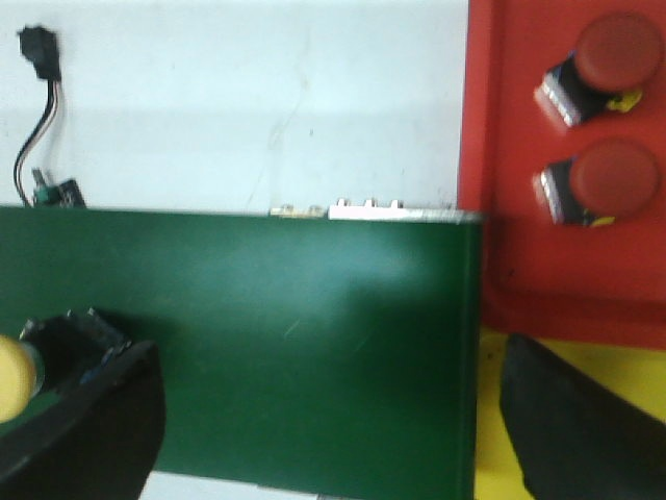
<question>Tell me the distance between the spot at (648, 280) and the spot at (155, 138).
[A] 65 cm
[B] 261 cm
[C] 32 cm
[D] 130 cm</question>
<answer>C</answer>
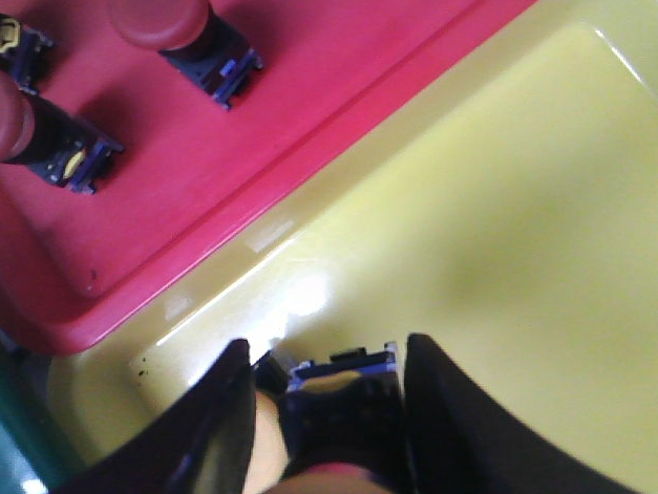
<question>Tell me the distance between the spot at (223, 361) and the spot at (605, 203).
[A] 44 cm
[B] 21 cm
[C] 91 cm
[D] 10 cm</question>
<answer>B</answer>
